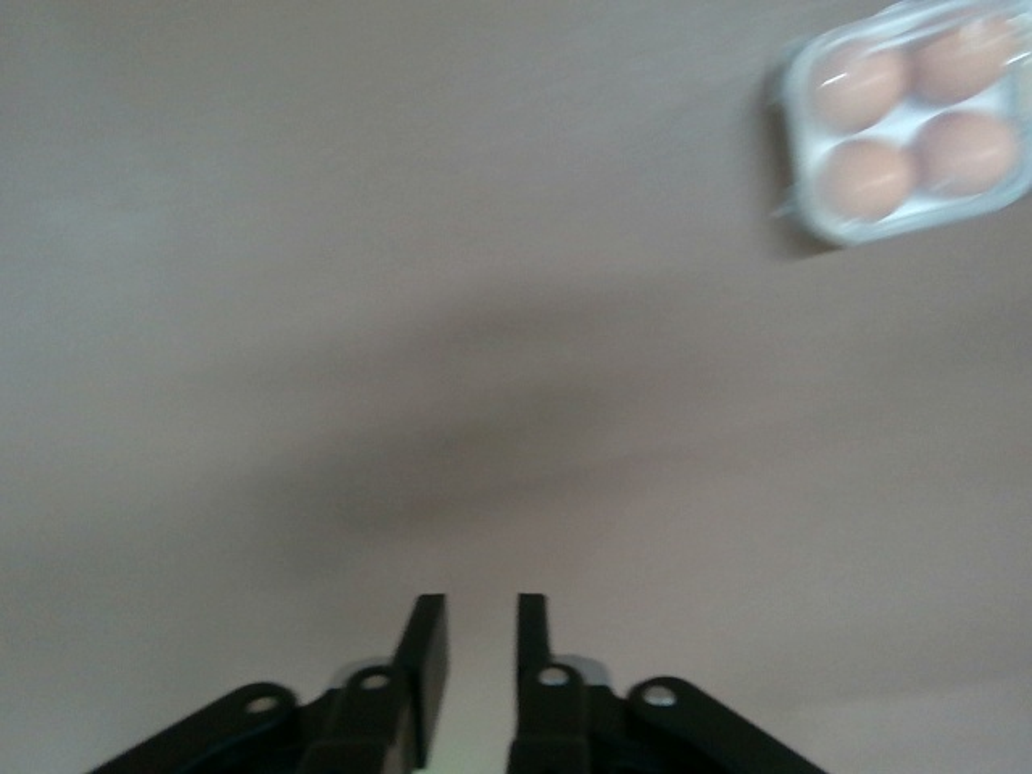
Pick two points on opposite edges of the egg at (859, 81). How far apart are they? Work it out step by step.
True size ≈ 4.0 cm
Edge pixels: (830, 53), (890, 112)
Apparent size = √((890 - 830)² + (112 - 53)²) = 84 px
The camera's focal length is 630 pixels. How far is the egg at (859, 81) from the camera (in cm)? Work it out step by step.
Depth = focal length × true size / apparent size = 630 × 4.0 / 84 = 30.0 cm
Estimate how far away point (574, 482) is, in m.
0.422
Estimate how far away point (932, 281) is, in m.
0.361
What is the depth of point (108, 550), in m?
0.471
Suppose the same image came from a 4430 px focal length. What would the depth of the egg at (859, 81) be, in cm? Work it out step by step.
Depth = focal length × true size / apparent size = 4430 × 4.0 / 84 = 211.0 cm
